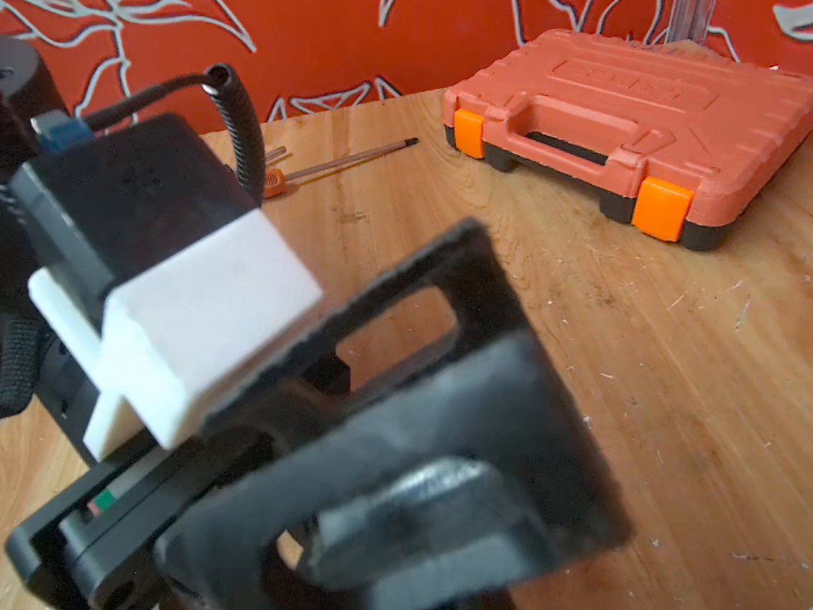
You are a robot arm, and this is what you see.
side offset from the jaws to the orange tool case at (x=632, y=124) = right: 19 cm
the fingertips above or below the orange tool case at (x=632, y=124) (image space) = below
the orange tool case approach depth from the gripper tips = 34 cm
